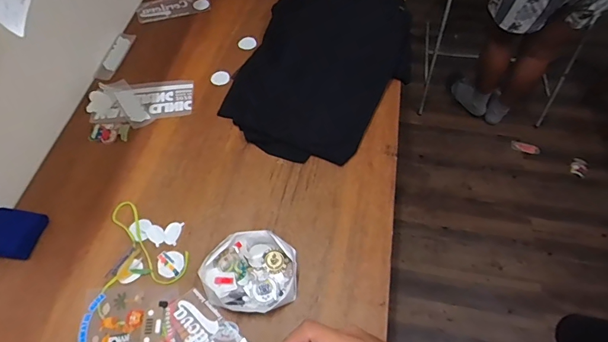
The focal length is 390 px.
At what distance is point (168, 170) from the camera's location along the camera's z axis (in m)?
1.010

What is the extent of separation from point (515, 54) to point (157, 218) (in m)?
1.701

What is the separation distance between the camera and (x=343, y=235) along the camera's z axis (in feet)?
2.946

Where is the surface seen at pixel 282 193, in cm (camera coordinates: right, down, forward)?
(-5.3, 5.4, 96.2)

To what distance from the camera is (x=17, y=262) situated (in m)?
0.887

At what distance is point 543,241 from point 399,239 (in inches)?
25.73

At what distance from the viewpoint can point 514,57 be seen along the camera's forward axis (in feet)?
6.010

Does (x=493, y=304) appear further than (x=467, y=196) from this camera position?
No

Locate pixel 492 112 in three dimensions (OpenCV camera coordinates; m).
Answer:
(0.966, -0.303, 2.014)

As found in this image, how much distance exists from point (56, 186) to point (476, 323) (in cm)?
153.0

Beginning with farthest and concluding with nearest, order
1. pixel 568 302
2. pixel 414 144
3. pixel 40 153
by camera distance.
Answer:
1. pixel 414 144
2. pixel 568 302
3. pixel 40 153

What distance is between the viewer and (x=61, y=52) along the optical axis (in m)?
1.066

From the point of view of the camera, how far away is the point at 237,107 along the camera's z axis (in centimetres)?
106.4

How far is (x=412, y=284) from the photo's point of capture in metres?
1.629

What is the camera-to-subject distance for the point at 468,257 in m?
1.700

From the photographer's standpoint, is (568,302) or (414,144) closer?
(568,302)

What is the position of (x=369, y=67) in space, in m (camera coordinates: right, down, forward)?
(0.177, -0.279, 1.058)

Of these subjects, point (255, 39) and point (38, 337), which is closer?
point (38, 337)

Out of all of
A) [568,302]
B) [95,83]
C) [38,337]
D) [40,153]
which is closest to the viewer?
[38,337]

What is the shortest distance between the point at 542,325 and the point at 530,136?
3.203ft

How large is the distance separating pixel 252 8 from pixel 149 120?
1.789 ft

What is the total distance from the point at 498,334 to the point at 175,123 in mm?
1423

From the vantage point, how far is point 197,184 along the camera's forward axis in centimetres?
98.8
